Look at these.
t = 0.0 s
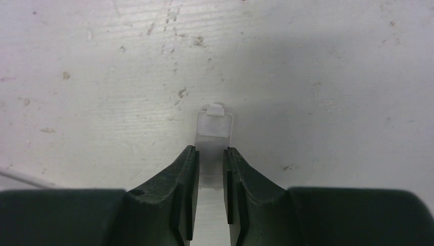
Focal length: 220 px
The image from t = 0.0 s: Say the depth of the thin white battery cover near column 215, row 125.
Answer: 14.8 centimeters or so.
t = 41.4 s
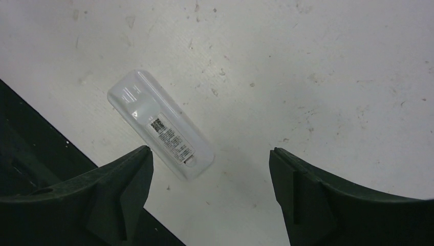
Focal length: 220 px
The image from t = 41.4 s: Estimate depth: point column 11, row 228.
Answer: Its depth is about 4.9 centimeters.
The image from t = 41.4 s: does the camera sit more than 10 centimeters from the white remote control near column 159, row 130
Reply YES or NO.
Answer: YES
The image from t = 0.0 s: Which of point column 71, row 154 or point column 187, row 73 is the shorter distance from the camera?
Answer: Point column 187, row 73 is in front.
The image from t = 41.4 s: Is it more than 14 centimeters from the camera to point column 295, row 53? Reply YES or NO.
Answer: YES
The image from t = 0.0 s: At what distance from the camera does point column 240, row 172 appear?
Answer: Estimated at 9.6 centimeters.
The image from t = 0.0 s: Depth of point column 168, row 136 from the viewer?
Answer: Estimated at 15.5 centimeters.
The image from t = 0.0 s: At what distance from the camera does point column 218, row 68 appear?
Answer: 13.9 centimeters, roughly.
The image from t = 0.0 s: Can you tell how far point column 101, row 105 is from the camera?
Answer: The depth is 15.0 centimeters.
